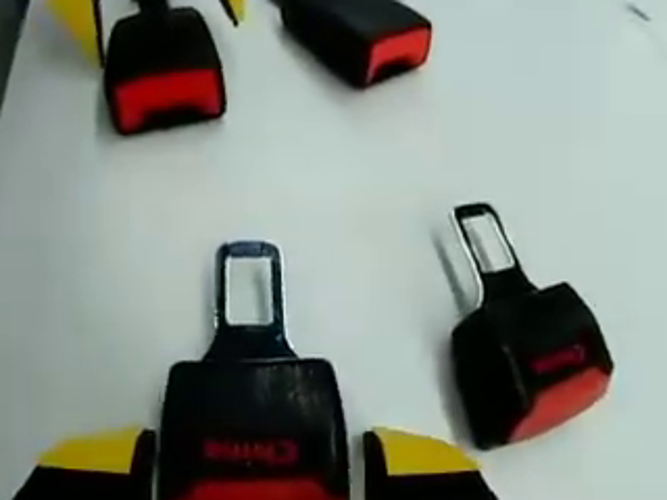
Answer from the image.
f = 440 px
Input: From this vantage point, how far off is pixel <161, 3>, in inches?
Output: 8.8 inches
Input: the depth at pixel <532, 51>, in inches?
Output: 10.5 inches
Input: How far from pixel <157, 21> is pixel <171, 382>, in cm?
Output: 16.8 centimetres
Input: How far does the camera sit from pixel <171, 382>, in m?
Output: 0.114 metres
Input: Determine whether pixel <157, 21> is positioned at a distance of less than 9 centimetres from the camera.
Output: no
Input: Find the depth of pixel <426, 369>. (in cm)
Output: 15.0 centimetres
